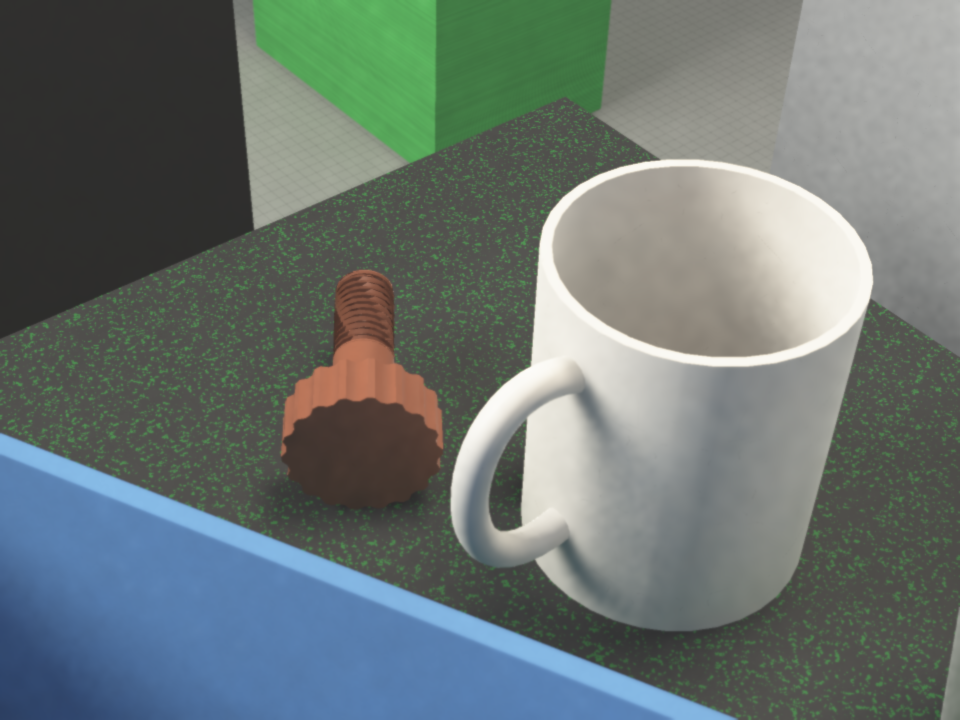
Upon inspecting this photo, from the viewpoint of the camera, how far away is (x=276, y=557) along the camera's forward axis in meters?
0.28

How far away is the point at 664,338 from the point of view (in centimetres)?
45.9

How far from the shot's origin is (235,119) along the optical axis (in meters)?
0.92

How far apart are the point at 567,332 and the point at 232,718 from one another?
12.4 centimetres

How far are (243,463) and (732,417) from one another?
172 millimetres

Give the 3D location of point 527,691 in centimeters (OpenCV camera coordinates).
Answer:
(0.9, 6.2, 27.4)

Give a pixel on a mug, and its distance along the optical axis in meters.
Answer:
(663, 434), 0.372 meters

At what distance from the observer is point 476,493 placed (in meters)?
0.38

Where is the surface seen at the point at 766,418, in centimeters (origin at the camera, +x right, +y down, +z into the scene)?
(7.1, 1.5, 36.8)

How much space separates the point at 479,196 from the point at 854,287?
0.22 m

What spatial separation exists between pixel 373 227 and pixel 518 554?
0.19 m

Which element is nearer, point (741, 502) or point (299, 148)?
point (741, 502)

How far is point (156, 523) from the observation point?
29.3cm

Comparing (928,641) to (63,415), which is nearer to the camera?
(928,641)

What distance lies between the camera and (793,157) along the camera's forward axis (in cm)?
77.8

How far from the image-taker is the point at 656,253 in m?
0.44

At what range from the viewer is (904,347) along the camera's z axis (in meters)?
0.52
